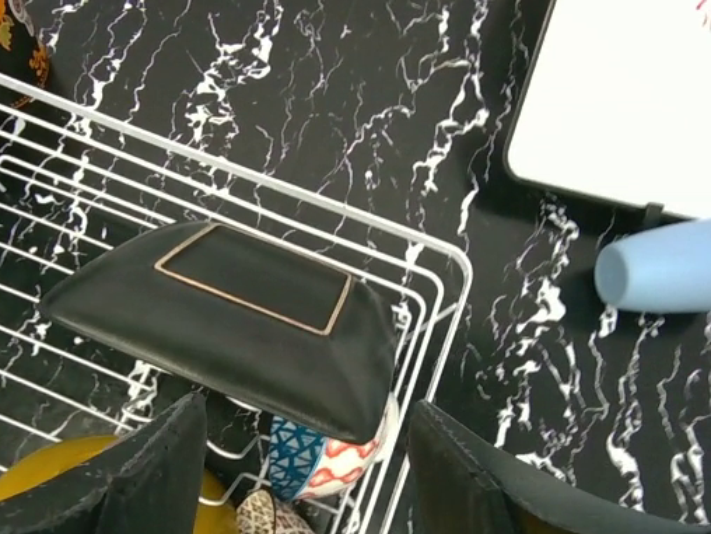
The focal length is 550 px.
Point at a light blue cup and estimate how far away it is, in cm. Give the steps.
Location: (682, 264)
Edge pixels: (671, 225), (675, 313)
Size in pixels = √((675 - 671)² + (313 - 225)²) = 88 px
Real size ≈ 7.1 cm
Distance = focal length · real size / size in pixels = 550 · 7.1 / 88 = 44.4 cm
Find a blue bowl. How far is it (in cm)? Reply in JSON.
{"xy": [325, 456], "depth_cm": 29.7}
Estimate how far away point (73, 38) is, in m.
0.517
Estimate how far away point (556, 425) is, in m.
0.444
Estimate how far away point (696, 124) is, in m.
0.449
